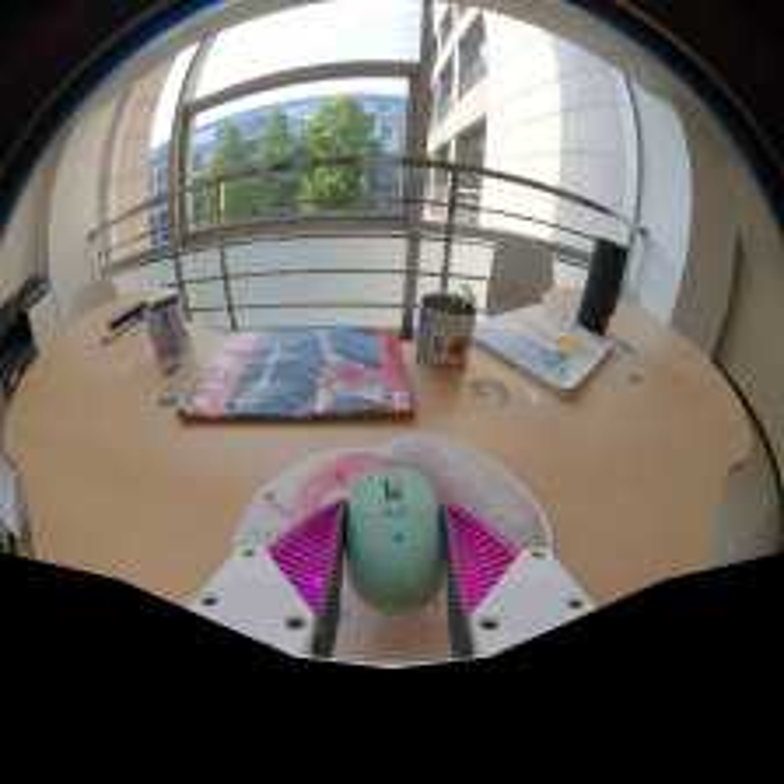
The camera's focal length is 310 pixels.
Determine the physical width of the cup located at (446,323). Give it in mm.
65 mm.
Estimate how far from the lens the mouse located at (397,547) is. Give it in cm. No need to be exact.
12 cm.
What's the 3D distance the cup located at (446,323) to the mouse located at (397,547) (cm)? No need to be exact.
28 cm.
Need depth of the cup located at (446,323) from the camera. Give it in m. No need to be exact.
0.36 m.
